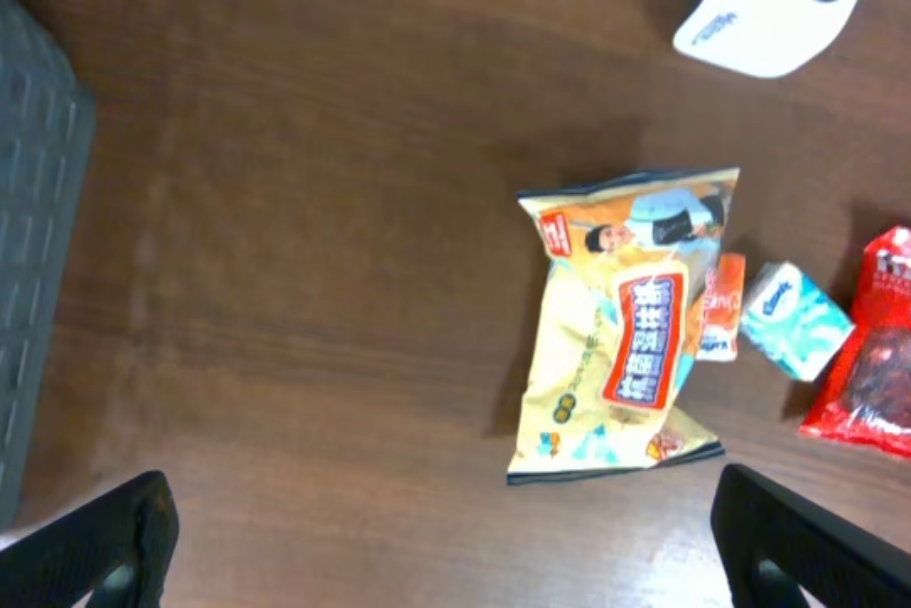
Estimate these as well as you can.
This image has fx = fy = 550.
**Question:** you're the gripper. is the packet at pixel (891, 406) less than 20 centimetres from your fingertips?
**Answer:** No.

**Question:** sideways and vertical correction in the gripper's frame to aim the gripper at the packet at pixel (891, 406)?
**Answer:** Right 31.4 centimetres, down 16.1 centimetres.

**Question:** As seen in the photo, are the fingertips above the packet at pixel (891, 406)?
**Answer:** No.

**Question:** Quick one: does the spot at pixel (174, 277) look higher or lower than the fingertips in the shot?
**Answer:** Higher.

